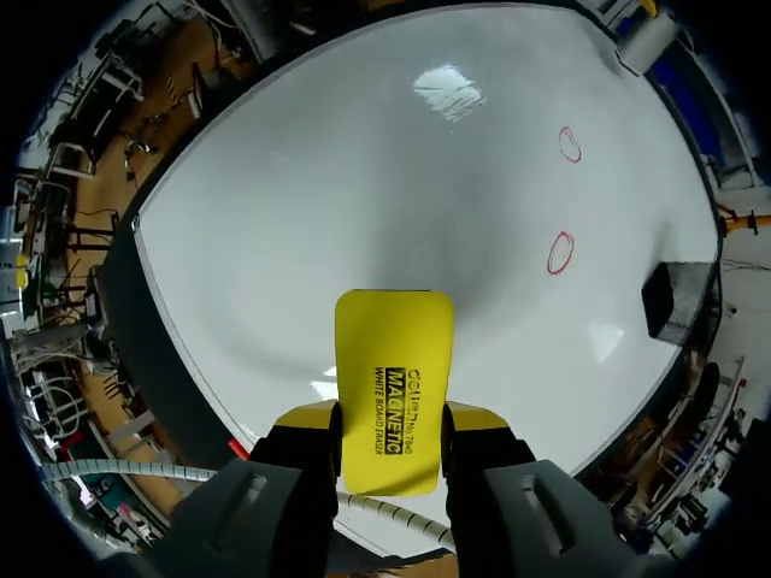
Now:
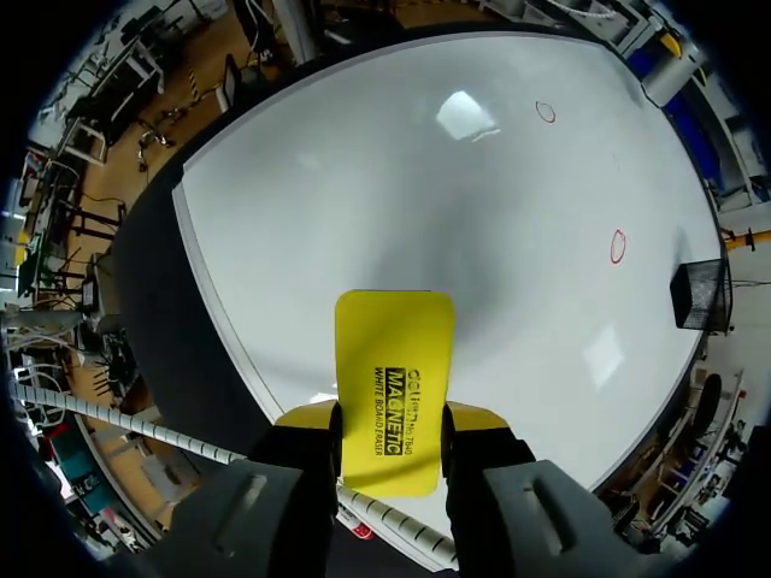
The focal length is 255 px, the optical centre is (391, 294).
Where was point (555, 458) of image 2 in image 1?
hidden
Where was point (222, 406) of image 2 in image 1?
[191, 410]
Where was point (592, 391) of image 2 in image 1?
[518, 413]
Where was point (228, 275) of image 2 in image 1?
[178, 309]
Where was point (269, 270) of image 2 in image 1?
[203, 306]
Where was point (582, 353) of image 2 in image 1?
[500, 377]
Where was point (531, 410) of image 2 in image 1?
hidden
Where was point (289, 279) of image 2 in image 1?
[217, 314]
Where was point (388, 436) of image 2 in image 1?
moved
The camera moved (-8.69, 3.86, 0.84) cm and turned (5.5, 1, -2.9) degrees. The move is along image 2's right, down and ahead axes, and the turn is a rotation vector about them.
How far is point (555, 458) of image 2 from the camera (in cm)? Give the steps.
Same point in image 1: hidden, so can't triangulate
Depth by eye ~ 17.4 cm
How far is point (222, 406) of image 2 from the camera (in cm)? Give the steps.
Same point in image 1: (191, 410)
Lens distortion: too large to triangulate
Depth by eye ~ 17.5 cm
